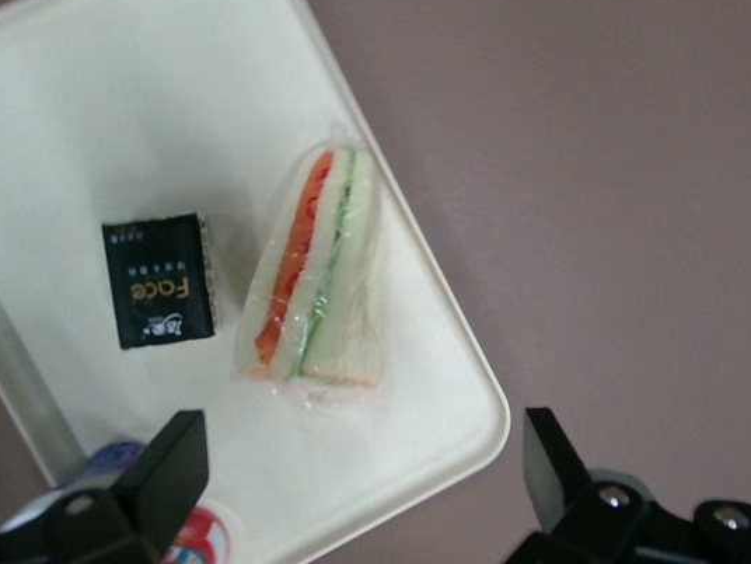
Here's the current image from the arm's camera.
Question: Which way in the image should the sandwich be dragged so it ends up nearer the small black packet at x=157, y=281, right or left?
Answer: left

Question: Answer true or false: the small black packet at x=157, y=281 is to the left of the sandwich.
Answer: true

